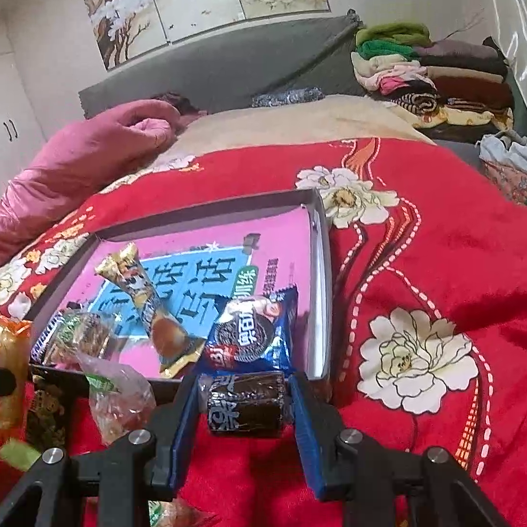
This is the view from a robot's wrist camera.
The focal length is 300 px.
- Sorting by position in the frame with the highest in the image listed first, which of the dark gold-printed pack located at (50, 410) or the round cake pack located at (173, 520) comes first?
- the dark gold-printed pack
- Turned a quarter turn clockwise, would the small dark pack located at (244, 402) sit above the dark gold-printed pack located at (50, 410) in the picture?
- no
- To slide the round cake pack located at (173, 520) away from the centre of the photo, which side of it should I push, right or left?
- right
- On a mirror-reversed display of this view, which side of the round cake pack located at (173, 520) would the dark gold-printed pack located at (50, 410) show up on, left or right?
- right
